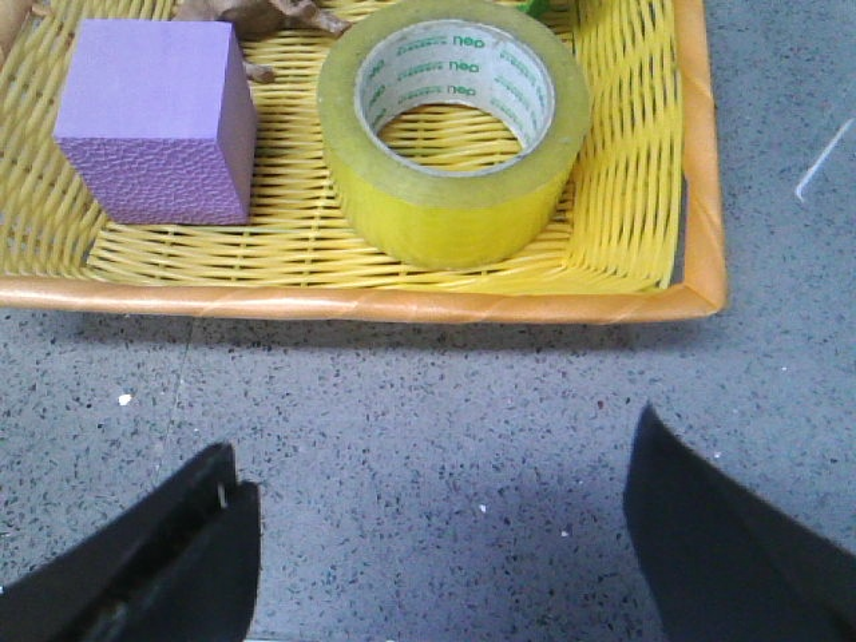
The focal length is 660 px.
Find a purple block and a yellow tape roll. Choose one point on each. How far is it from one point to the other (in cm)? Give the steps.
Purple block: pixel (155, 123), depth ≈ 24.6 cm
Yellow tape roll: pixel (479, 54), depth ≈ 29.9 cm
Difference in the image plane ≈ 13.3 cm
Depth difference = 29.9 − 24.6 = 5.3 cm
Total distance = √(difference in the image plane² + depth difference²) = √(13.3² + 5.3²) = 14.3 cm
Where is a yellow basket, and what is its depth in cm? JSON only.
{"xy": [598, 266], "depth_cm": 27.1}
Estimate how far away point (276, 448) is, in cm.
26.6
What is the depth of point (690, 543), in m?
0.091
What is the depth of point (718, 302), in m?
0.221
